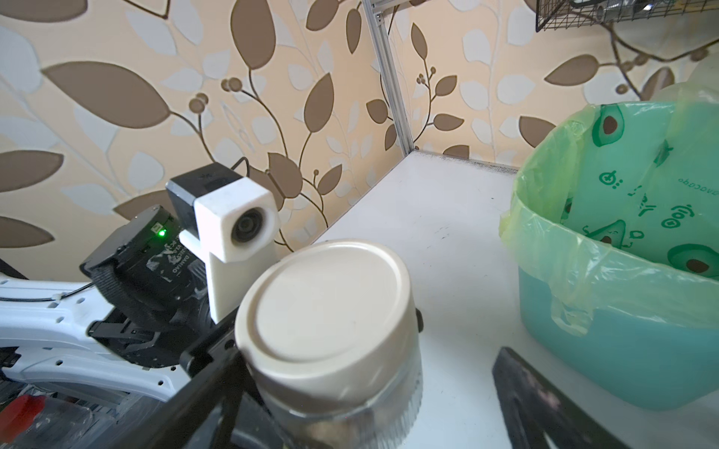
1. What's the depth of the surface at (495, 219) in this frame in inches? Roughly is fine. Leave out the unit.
22
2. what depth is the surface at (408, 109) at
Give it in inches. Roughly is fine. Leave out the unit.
33
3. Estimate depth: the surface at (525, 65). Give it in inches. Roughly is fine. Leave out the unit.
21
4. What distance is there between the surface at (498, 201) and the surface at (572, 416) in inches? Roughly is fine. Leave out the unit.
24
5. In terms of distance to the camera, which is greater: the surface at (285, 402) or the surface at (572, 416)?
surface at (285, 402)
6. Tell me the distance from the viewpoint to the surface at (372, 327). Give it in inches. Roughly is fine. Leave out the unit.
4
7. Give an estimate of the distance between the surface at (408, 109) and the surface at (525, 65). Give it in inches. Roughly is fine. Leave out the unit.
14
